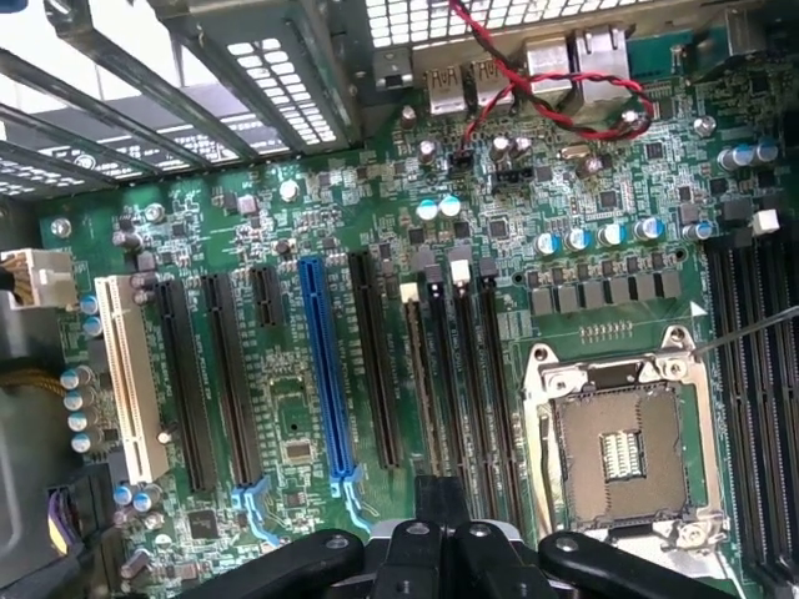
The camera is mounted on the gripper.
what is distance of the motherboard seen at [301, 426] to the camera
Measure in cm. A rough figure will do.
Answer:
The motherboard seen at [301, 426] sits about 21 cm away.
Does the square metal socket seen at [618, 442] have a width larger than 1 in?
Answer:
Yes
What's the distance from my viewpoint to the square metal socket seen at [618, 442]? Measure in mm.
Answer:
Depth: 205 mm.
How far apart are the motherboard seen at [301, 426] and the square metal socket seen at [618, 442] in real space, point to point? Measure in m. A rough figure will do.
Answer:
They're about 0.13 m apart.
